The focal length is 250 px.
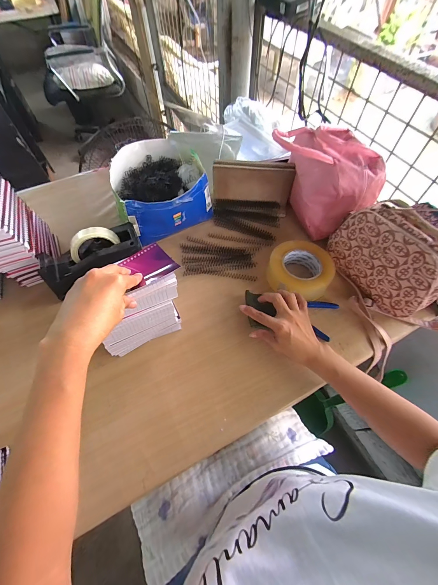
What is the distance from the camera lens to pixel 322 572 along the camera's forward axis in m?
0.196

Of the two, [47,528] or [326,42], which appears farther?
[326,42]

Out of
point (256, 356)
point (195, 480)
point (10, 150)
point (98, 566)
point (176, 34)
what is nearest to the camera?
point (256, 356)

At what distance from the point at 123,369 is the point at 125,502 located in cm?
19.7

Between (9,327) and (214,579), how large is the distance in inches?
23.05

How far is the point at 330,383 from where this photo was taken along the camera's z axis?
41.3cm

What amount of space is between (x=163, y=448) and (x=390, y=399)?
36.3 cm

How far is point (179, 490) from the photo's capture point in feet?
1.683

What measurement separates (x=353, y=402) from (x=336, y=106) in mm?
691

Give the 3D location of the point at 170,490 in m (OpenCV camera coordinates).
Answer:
(-0.098, 0.404, 0.515)

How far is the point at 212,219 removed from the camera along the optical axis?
67.2 centimetres

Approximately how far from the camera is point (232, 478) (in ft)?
1.733

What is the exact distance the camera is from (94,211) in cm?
71.6

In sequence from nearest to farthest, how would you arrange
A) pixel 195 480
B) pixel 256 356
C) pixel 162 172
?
pixel 256 356 < pixel 195 480 < pixel 162 172

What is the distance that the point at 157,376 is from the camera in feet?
1.527

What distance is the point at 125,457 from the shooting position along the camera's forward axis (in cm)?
40.4

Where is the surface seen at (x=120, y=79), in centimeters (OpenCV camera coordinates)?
(-82.3, -178.0, 210.7)

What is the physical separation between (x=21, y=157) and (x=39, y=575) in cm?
232.6

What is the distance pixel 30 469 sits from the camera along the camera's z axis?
0.223 metres

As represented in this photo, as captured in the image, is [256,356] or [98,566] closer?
[256,356]

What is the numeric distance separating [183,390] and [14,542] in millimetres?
268

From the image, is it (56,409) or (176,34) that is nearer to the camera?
(56,409)

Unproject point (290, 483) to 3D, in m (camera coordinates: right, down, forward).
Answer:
(0.081, 0.216, 0.285)
